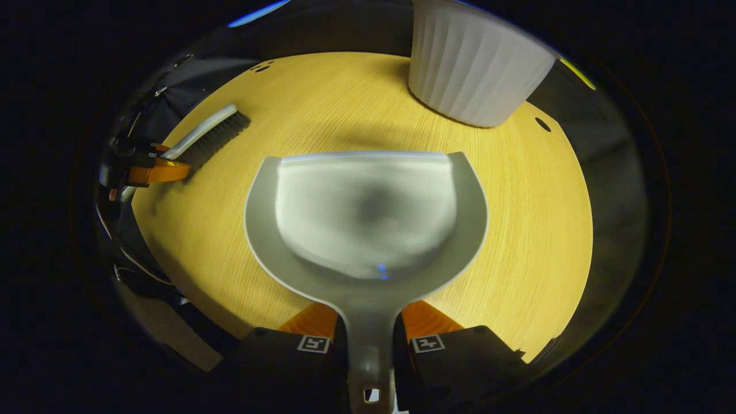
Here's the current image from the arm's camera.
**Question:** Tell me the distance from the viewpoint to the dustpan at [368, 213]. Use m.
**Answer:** 0.171

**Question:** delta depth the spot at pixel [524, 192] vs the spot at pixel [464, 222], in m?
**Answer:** 0.038

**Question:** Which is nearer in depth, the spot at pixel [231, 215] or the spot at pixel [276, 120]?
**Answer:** spot at pixel [231, 215]

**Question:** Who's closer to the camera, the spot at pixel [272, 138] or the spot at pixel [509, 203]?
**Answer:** spot at pixel [509, 203]

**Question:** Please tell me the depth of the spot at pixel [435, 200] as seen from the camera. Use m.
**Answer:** 0.170

